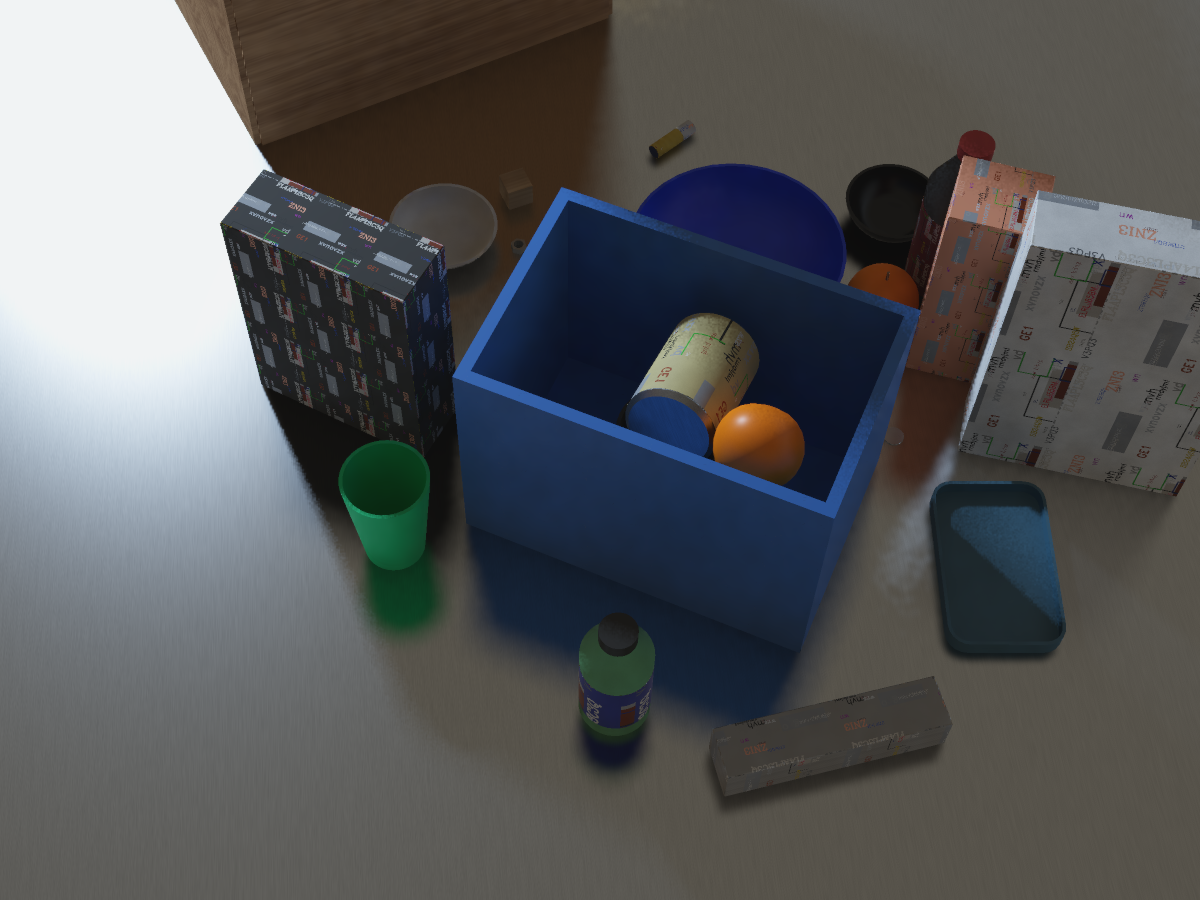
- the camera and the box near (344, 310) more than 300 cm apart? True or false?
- false
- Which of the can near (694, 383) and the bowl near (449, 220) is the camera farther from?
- the bowl
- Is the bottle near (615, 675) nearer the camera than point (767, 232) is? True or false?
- true
